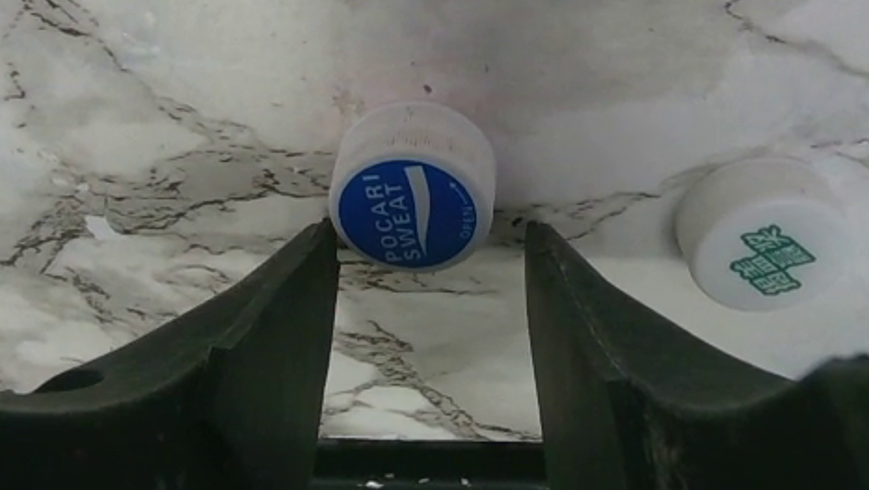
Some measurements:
Q1. If the image were flipped top to bottom before planning, on which side, right or left, would the white cap at column 758, row 235 appear?
A1. right

Q2. Turning the image 90 degrees counterclockwise, in which half would the white cap at column 758, row 235 land, top or bottom?
A2. top

